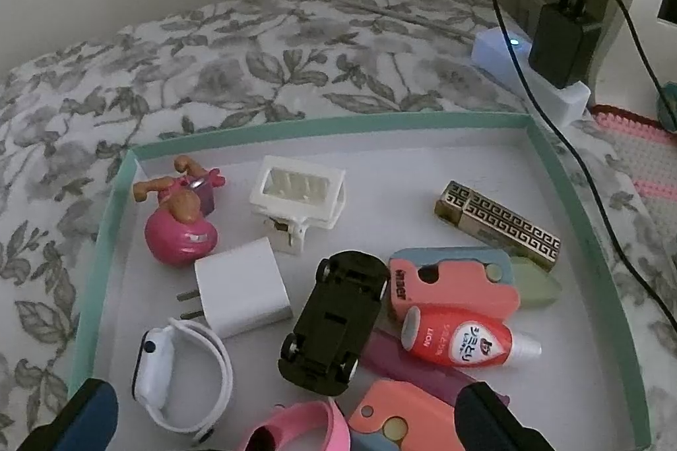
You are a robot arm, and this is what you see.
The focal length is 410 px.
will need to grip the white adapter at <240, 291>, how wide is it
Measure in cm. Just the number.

4.2

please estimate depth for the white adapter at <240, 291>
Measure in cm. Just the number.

20.2

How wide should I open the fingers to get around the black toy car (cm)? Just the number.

3.5

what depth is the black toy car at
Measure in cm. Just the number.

17.8

